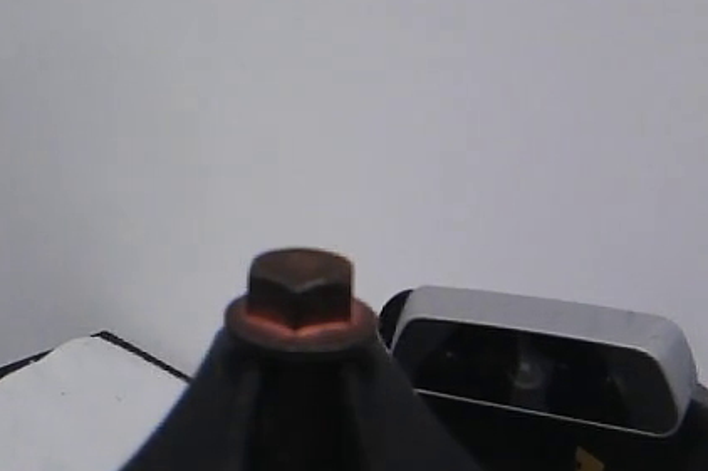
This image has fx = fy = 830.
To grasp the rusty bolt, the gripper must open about 14 mm.
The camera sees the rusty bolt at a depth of 105 mm.
